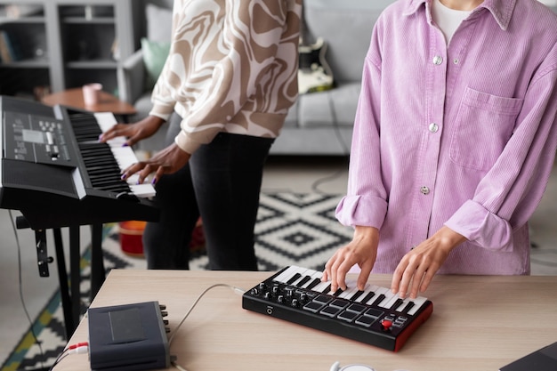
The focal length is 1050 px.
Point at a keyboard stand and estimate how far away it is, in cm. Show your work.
Position in the image: (74, 268)
Edges: (60, 228), (76, 326)
Size in pixels = sqrt((76 - 60)^2 + (326 - 228)^2) = 99 px
True size: about 24.2 cm
Distance = focal length * true size / size in pixels = 1050 * 24.2 / 99 = 256.7 cm
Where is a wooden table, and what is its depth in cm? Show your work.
Position in the image: (79, 102)
Edges: (44, 96), (134, 108)
Size in pixels = sqrt((134 - 44)^2 + (108 - 96)^2) = 91 px
True size: about 39.3 cm
Distance = focal length * true size / size in pixels = 1050 * 39.3 / 91 = 453.5 cm
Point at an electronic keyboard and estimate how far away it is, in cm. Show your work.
Position in the image: (338, 307)
Edges: (247, 291), (422, 323)
Size in pixels = sqrt((422 - 247)^2 + (323 - 291)^2) = 178 px
True size: about 32.3 cm
Distance = focal length * true size / size in pixels = 1050 * 32.3 / 178 = 190.5 cm
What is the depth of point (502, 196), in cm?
201.5
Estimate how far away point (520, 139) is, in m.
2.009
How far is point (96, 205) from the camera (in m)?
2.237
